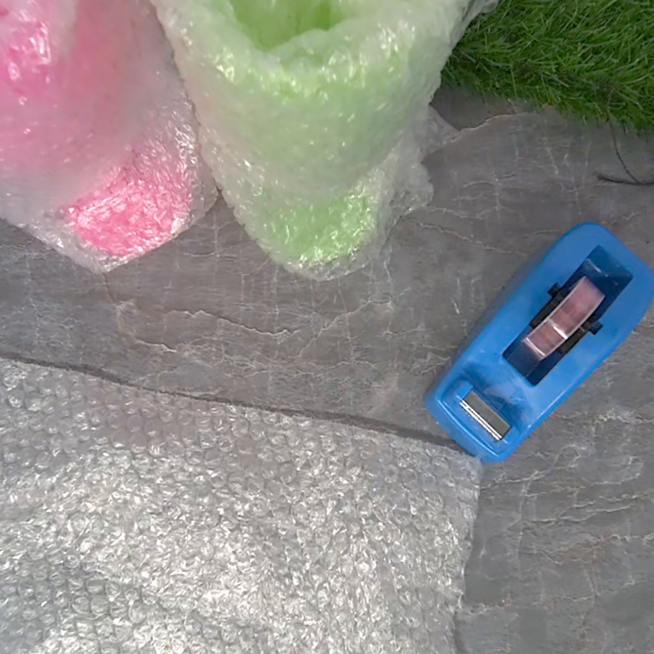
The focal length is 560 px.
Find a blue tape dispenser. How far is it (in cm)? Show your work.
Position in the image: (572, 307)
Edge pixels: (496, 301), (582, 382)
Apparent span = sqrt((582 - 496)**2 + (382 - 301)**2) = 118 px
True span ~ 5.6 cm
Depth = focal length * true span / apparent span = 560 * 5.6 / 118 = 26.6 cm
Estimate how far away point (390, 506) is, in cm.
31.0
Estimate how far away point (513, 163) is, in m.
0.329
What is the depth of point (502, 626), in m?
0.303
